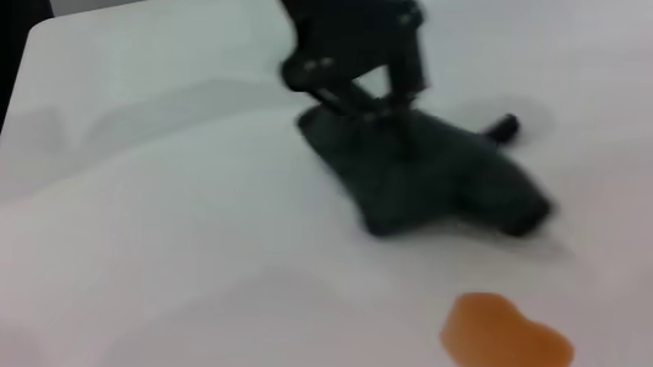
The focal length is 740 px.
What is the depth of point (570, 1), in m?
0.617
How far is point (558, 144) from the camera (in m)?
0.439
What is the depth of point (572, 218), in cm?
38.1
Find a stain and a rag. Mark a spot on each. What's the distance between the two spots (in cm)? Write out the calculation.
Stain: at (506, 332), depth ≈ 32.0 cm
Rag: at (433, 180), depth ≈ 37.1 cm
Difference across the image ≈ 6.1 cm
Depth difference = 37.1 - 32.0 = 5.1 cm
Distance = √(difference across the image² + depth difference²) = √(6.1² + 5.1²) = 8.0 cm
